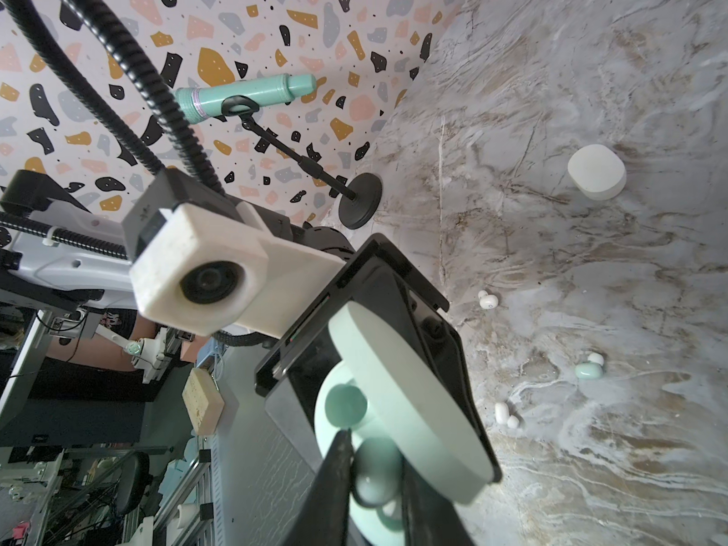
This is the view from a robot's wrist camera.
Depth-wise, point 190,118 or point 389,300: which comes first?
point 389,300
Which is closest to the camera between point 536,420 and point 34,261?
point 34,261
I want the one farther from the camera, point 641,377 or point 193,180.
point 641,377
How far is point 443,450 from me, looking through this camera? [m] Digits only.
0.065
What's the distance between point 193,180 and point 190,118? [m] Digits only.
0.425
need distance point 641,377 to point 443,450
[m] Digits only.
0.298
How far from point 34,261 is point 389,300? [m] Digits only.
0.290
